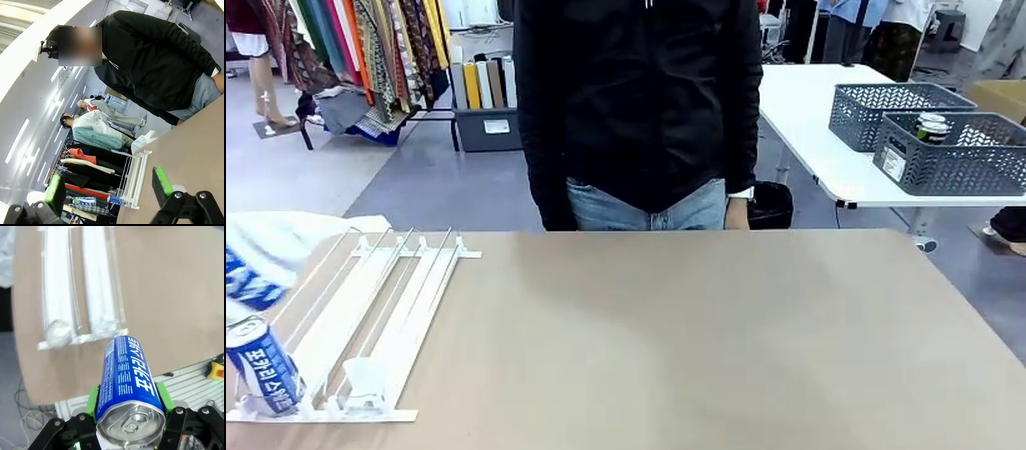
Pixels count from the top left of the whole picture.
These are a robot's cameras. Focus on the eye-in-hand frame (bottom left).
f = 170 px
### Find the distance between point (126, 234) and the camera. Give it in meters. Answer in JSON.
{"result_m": 0.49}

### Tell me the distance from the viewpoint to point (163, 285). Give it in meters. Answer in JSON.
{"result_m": 0.52}

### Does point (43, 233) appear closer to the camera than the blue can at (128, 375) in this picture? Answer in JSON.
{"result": false}

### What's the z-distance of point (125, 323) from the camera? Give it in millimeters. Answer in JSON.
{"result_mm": 486}

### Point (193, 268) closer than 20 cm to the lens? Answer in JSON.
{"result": false}

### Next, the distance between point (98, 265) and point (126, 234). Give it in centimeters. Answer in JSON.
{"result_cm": 16}

